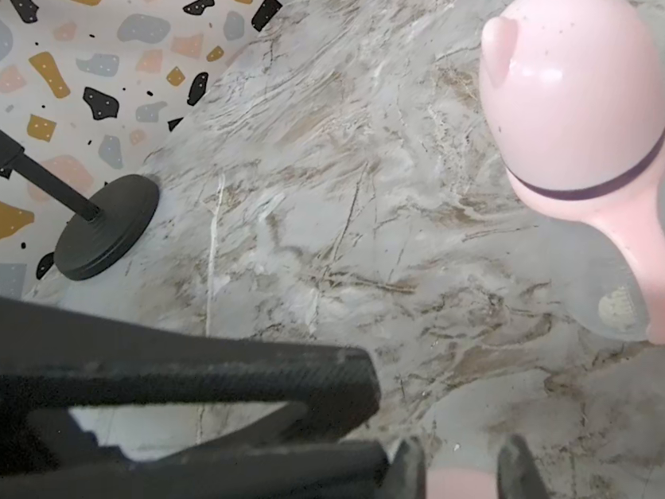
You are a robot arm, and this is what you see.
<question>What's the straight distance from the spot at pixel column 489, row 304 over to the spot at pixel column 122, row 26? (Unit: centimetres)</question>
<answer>58.5</answer>
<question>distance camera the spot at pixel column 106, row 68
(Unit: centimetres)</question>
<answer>70.4</answer>
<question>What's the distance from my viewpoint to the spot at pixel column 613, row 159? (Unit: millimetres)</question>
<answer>165</answer>
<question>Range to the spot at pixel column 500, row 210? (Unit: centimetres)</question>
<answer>35.8</answer>
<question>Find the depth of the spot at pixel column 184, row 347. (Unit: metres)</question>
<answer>0.123</answer>
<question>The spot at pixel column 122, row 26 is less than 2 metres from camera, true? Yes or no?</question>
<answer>yes</answer>
